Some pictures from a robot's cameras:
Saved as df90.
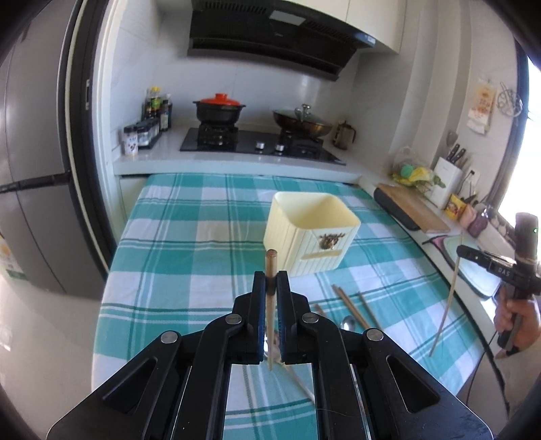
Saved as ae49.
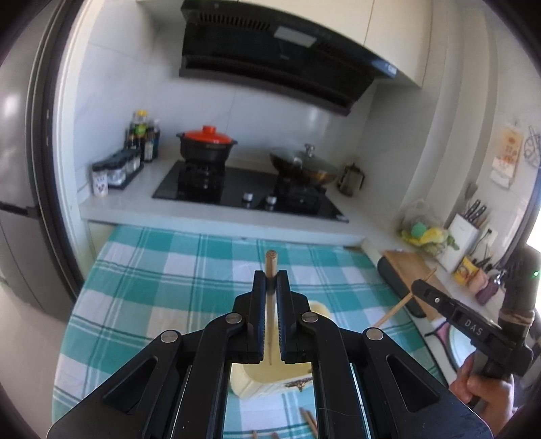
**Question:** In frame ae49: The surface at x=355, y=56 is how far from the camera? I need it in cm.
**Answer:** Its depth is about 57.7 cm.

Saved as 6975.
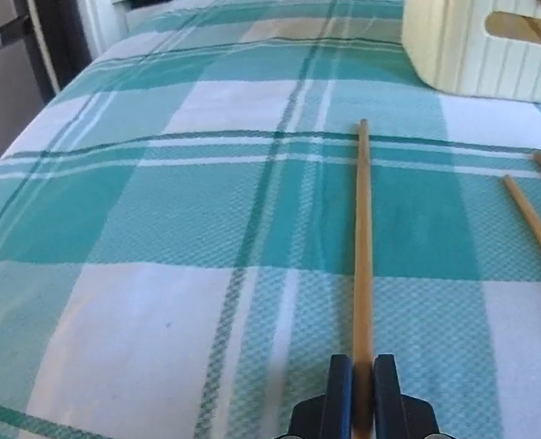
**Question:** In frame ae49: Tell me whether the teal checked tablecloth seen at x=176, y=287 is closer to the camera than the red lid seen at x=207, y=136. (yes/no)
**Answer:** Yes

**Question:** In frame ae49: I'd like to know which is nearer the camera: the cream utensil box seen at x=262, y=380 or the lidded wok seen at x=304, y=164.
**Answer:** The cream utensil box.

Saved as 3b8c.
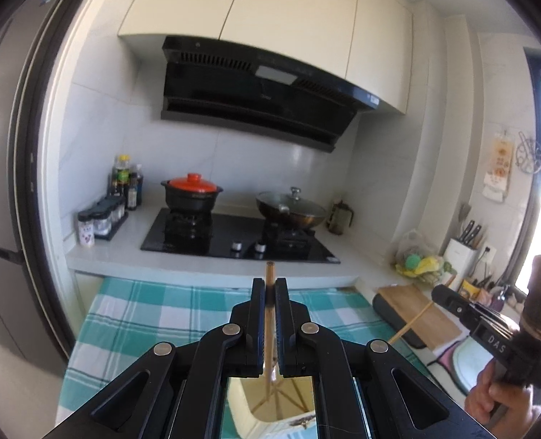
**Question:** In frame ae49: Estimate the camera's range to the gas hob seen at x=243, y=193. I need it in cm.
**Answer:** The depth is 78.8 cm.

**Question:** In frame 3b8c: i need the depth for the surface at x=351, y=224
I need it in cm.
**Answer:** 119.0 cm, roughly.

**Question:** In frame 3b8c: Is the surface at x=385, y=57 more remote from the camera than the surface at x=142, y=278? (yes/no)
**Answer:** Yes

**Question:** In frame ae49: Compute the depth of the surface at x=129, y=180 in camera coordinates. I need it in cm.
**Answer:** About 64.4 cm.

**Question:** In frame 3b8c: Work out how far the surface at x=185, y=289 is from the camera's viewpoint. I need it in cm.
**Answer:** Maybe 58.7 cm.

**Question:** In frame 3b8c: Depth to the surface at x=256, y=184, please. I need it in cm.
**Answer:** 116.4 cm or so.

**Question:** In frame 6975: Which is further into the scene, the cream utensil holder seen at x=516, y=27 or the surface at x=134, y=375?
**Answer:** That's the cream utensil holder seen at x=516, y=27.

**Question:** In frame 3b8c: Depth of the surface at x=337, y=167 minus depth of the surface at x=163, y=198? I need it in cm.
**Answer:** The surface at x=337, y=167 sits 21.8 cm further back.

